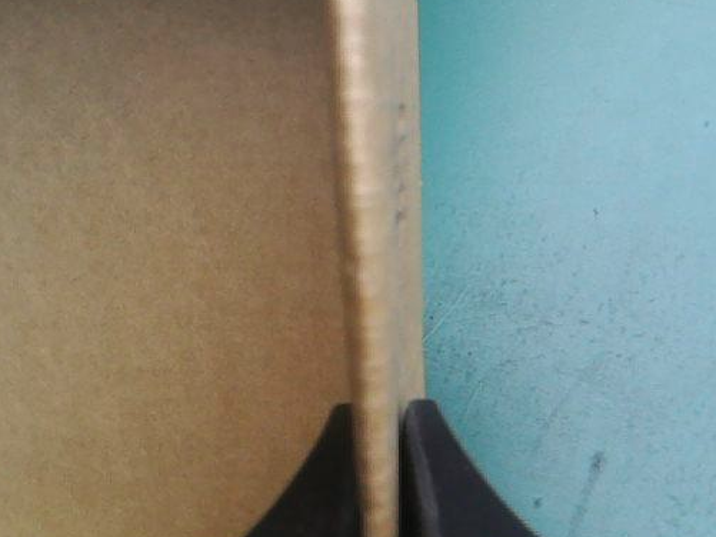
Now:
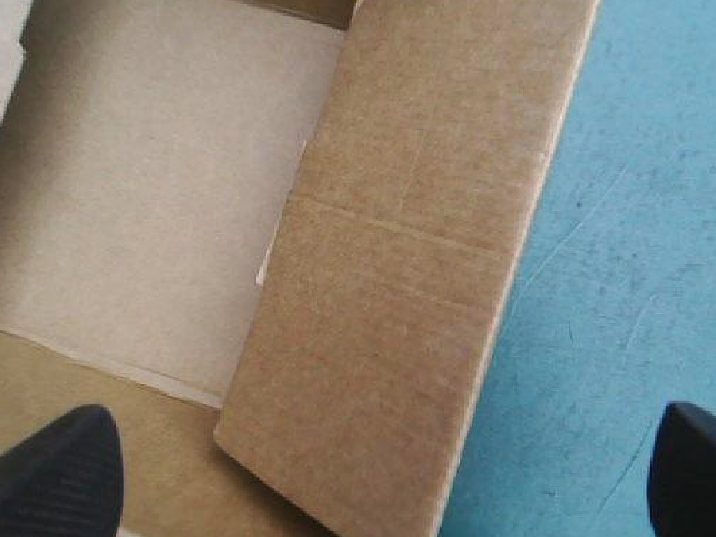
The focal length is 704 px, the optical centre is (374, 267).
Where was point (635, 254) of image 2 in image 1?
[469, 353]
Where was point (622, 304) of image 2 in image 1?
[459, 389]
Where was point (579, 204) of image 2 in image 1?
[431, 317]
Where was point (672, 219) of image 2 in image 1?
[496, 327]
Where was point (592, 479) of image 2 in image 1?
hidden
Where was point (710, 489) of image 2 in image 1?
on the gripper
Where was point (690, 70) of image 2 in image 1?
[509, 226]
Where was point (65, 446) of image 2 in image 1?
on the gripper
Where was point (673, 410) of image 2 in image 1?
on the gripper
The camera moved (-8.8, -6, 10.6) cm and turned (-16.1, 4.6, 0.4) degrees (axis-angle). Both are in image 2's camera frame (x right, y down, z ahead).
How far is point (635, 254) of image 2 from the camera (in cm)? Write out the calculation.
In image 1: (469, 353)
Lens distortion: small
With the camera's turn undone = (469, 353) rotated by (16.1, -4.6, -0.4) degrees = (412, 153)
Disparity in x = 412 - 635 = -223 px
Pixels from centre = 412 - 374 = 38 px
Depth = (focal length × move right - pixels from centre × move ahead) / disparity = (704 × (-8.8) - 38 × 10.6) / (-223) = (-6195.2 - 402.8) / (-223) = -6598 / (-223) = 29.6 cm
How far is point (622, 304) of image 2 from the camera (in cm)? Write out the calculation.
In image 1: (459, 389)
Lens distortion: small
With the camera's turn undone = (459, 389) rotated by (16.1, -4.6, -0.4) degrees = (401, 189)
Disparity in x = 401 - 622 = -221 px
Pixels from centre = 401 - 374 = 27 px
Depth = (focal length × move right - pixels from centre × move ahead) / disparity = (704 × (-8.8) - 27 × 10.6) / (-221) = (-6195.2 - 286.2) / (-221) = -6481.4 / (-221) = 29.3 cm
